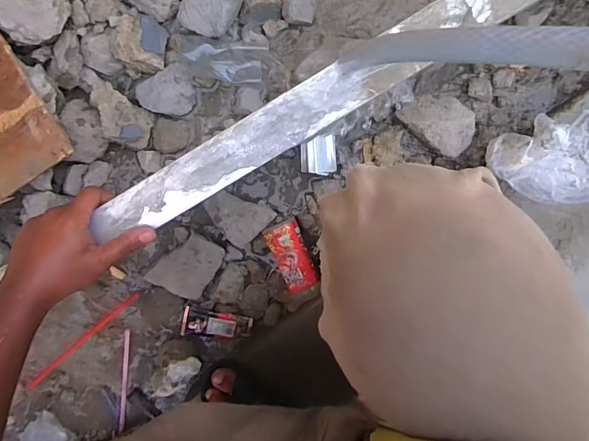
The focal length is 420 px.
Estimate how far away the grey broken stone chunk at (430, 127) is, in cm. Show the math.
Edges: (405, 102), (464, 151)
Physical size ≈ 11.5 cm
Apparent size = √((464 - 405)² + (151 - 102)²) = 77 px
Depth = focal length · physical size / apparent size = 420 · 11.5 / 77 = 62.7 cm
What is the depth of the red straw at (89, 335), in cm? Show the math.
Edges: (26, 388), (138, 292)
Physical size ≈ 24.5 cm
Apparent size = √((138 - 26)² + (388 - 292)²) = 148 px
Depth = focal length · physical size / apparent size = 420 · 24.5 / 148 = 69.5 cm
